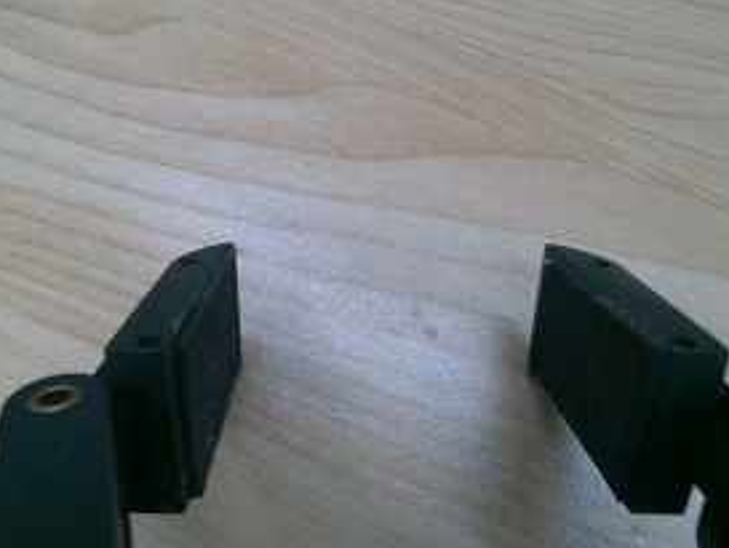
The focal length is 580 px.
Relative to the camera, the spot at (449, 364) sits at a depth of 11.1 cm.
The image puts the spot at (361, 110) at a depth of 14.0 cm.
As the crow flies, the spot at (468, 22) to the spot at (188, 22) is 7.5 cm.
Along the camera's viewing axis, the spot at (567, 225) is 12.6 cm out.
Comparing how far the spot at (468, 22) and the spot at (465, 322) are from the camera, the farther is the spot at (468, 22).
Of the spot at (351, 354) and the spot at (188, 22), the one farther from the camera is the spot at (188, 22).
